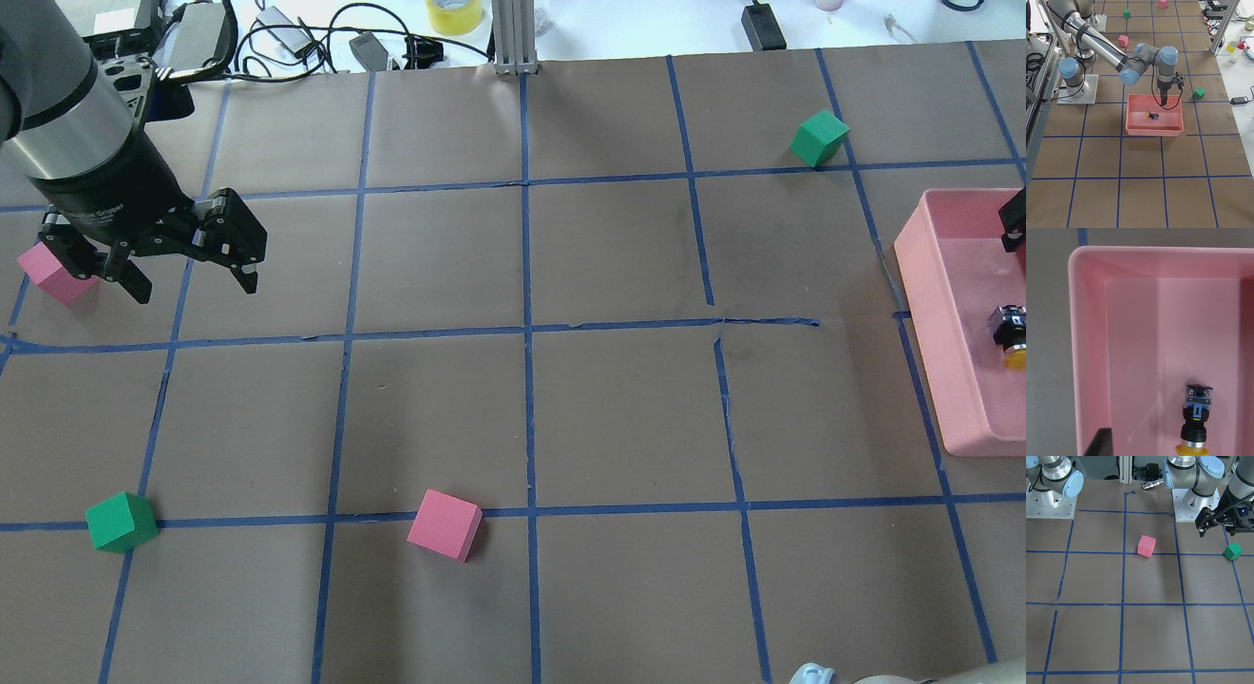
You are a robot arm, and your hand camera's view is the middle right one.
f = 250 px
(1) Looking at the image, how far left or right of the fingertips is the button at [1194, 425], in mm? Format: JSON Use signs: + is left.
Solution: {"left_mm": -16}
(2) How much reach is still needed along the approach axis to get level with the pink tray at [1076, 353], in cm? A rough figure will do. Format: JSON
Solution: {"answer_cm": 4}
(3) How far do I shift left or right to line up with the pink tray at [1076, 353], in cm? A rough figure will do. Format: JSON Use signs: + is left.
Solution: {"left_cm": 8}
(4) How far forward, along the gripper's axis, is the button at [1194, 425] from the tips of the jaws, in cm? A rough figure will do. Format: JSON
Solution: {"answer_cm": 10}
